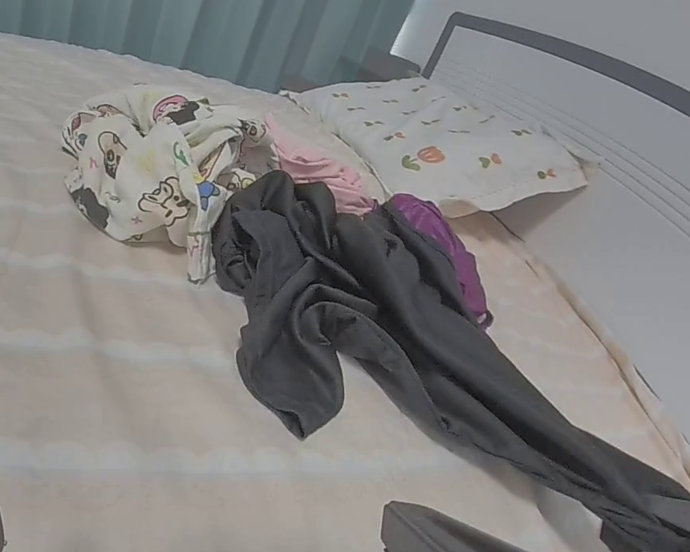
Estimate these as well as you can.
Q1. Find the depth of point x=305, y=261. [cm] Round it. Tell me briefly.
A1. Point x=305, y=261 has a depth from the camera of 34 centimetres.

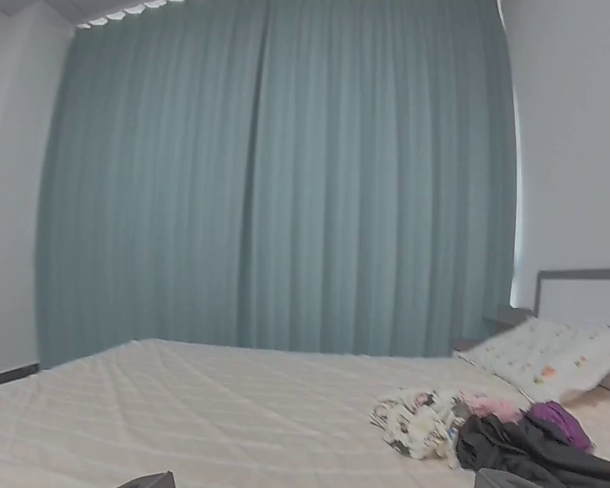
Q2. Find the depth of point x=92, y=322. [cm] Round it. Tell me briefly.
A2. Point x=92, y=322 has a depth from the camera of 204 centimetres.

